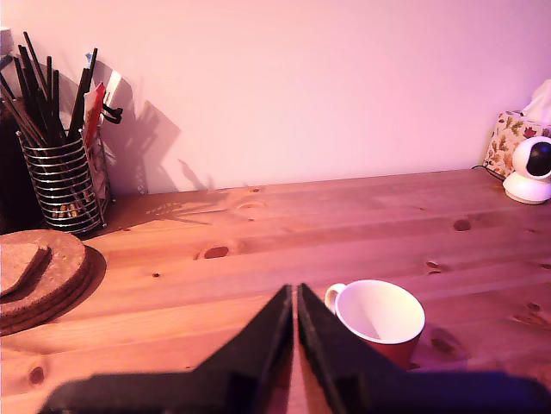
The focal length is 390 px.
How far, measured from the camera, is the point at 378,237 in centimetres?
64.7

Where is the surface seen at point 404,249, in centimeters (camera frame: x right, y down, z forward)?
(19.9, 6.1, 61.6)

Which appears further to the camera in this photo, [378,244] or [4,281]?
[378,244]

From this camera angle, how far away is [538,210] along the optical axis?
2.395ft

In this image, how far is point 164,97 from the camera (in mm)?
657

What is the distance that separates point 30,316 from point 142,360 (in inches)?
6.04

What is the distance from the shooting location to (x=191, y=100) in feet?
2.192

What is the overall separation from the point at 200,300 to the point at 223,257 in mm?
99

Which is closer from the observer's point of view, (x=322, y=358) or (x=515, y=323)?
(x=322, y=358)

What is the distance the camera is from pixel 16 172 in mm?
590

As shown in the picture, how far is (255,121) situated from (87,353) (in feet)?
1.495

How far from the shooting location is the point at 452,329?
468 mm

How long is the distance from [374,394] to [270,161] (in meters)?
0.713

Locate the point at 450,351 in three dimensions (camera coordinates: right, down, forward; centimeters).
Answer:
(19.3, 15.7, 43.7)

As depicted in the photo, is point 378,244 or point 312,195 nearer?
point 378,244

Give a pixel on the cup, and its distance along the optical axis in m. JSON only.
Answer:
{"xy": [379, 320], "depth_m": 0.410}

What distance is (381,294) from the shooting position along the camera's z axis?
1.314ft

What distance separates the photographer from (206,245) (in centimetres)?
62.9
